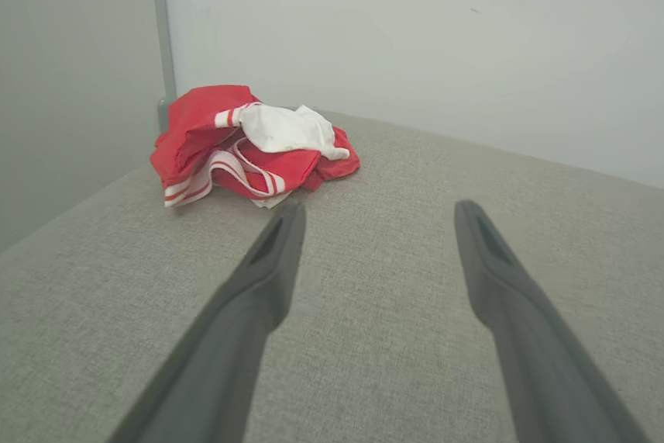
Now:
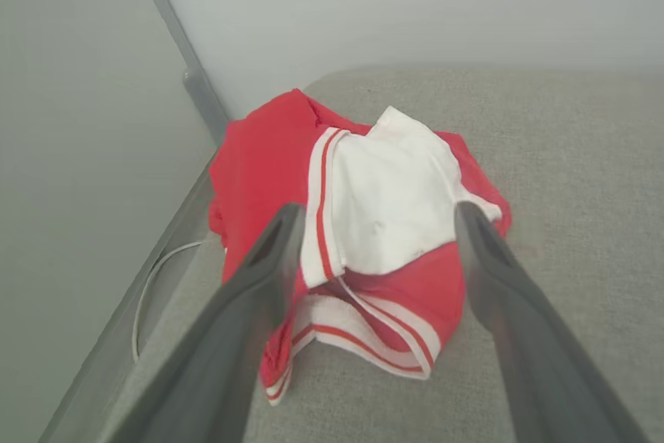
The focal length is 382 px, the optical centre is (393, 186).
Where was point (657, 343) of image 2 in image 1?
[420, 226]
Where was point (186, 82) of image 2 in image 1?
[159, 106]
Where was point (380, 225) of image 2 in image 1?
[270, 136]
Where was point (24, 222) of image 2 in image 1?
out of view
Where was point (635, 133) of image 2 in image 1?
[457, 156]
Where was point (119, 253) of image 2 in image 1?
[39, 222]
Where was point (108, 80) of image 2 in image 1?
[98, 78]
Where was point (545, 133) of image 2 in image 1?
[401, 146]
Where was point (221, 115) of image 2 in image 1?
hidden
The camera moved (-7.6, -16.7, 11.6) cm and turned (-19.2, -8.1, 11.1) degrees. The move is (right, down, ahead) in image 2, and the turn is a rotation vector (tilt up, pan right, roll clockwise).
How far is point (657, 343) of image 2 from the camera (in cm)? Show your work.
In image 1: (420, 226)
Lens distortion: too large to triangulate
Depth ≈ 19.7 cm
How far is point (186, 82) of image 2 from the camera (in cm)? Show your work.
In image 1: (159, 106)
Lens distortion: small
With the camera's turn undone = (159, 106) rotated by (19.2, 8.1, -11.1) degrees = (183, 16)
Parallax in y = 16 − 82 = -66 px
Pixels from centre = 16 − 186 = -170 px
Depth = (focal length × move down − pixels from centre × move ahead) ÷ parallax = (382 × (-16.7) − (-170) × 11.6) ÷ (-66) = (-6379.4 − (-1972)) ÷ (-66) = -4407.4 ÷ (-66) = 66.8 cm
